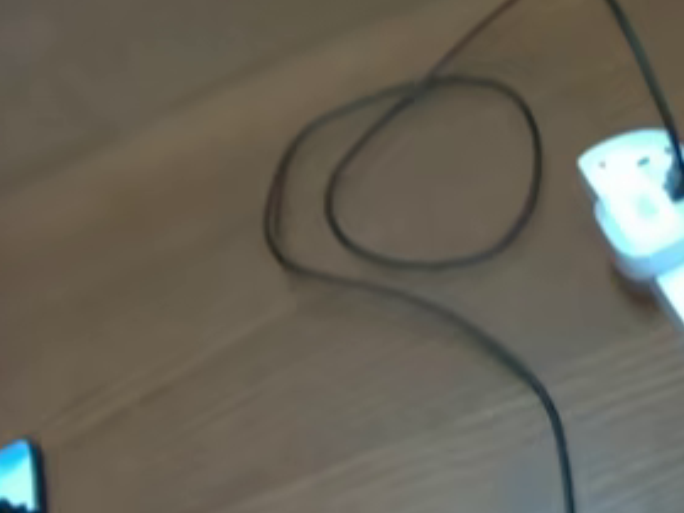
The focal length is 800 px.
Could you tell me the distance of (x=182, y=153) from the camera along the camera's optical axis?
2.205ft

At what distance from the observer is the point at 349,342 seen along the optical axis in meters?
0.507

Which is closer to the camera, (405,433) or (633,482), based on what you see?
(633,482)

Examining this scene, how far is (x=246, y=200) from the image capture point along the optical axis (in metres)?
0.613

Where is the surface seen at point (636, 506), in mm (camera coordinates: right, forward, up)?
(149, 386, -127)

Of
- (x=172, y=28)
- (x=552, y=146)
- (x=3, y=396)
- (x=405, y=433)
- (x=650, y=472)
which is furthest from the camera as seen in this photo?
(x=172, y=28)

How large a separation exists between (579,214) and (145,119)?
39.6cm

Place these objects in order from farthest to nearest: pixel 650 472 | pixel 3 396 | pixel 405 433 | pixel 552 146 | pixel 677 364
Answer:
pixel 3 396 → pixel 552 146 → pixel 405 433 → pixel 677 364 → pixel 650 472

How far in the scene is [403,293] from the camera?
513 mm

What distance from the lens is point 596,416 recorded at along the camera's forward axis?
1.379 feet

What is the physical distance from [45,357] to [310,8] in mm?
340

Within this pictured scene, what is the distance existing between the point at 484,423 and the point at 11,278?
0.405 meters

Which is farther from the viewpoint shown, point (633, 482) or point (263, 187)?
point (263, 187)

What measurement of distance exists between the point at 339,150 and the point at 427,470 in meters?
0.267

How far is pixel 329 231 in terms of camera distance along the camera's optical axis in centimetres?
56.5

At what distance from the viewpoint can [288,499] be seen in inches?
18.09

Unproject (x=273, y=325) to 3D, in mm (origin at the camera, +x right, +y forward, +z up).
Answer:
(-43, 536, -45)

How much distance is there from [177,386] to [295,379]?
8.3 centimetres

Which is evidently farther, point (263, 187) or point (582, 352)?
point (263, 187)

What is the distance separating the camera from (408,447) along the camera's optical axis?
0.450m

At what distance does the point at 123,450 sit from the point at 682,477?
33.7 cm

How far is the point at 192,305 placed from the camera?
0.571 metres

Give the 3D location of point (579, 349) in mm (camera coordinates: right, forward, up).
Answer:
(138, 446, -54)
